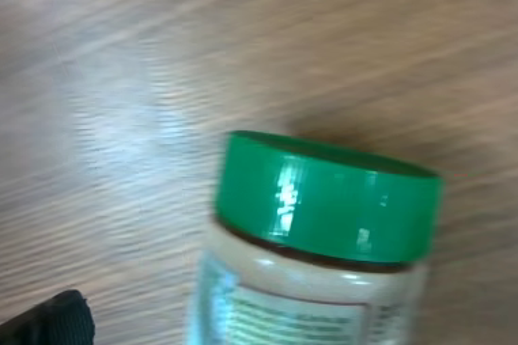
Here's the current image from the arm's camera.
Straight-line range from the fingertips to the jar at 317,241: 2.4 cm.
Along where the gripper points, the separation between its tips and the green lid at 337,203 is 2.9 cm.
